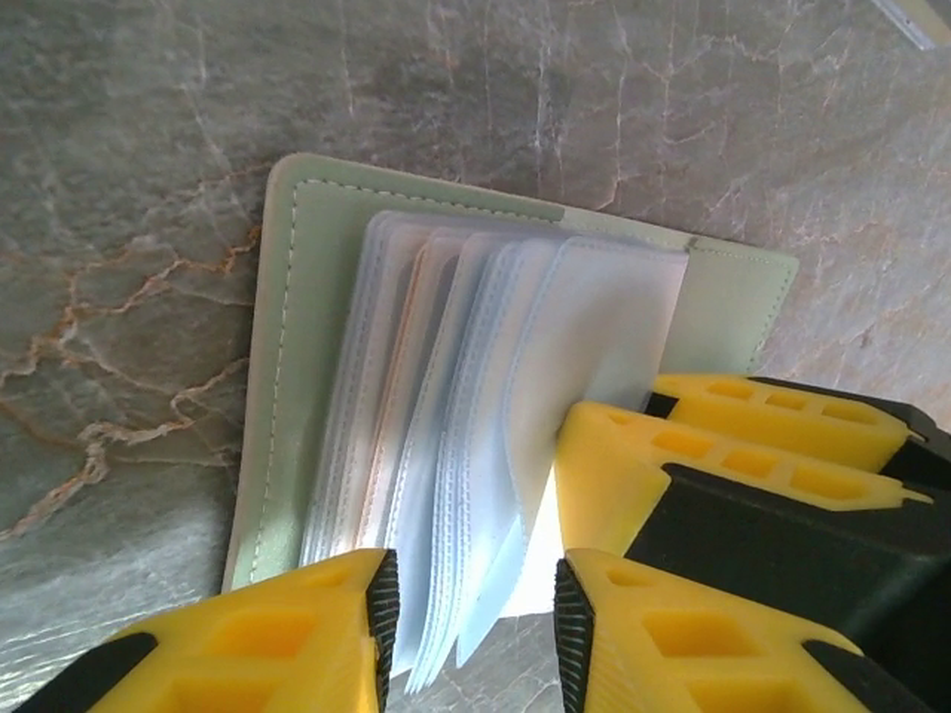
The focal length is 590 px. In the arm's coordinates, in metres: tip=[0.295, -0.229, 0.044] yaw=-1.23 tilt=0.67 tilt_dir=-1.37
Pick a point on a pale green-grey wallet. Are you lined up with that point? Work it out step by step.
Pale green-grey wallet: pixel (312, 223)
Going straight down, the gripper lands at: (402, 497)
Offset right in the picture ≈ -0.003 m
Offset up in the picture ≈ 0.051 m
Picture right, in the arm's axes = (cos(yaw), sin(yaw)) = (cos(-1.23), sin(-1.23)) = (0.334, -0.942)
Picture up, in the arm's axes = (-sin(yaw), cos(yaw)) = (0.942, 0.334)
Move = offset right × picture right + offset up × picture up = -0.003 × (0.334, -0.942) + 0.051 × (0.942, 0.334) = (0.047, 0.020) m
Goal = tip + move = (0.295, -0.229) + (0.047, 0.020) = (0.342, -0.209) m
Distance to move = √(0.047² + 0.020²) = 0.051 m
Lined up (within 0.02 m)? 0.051 ≥ 0.02, so no
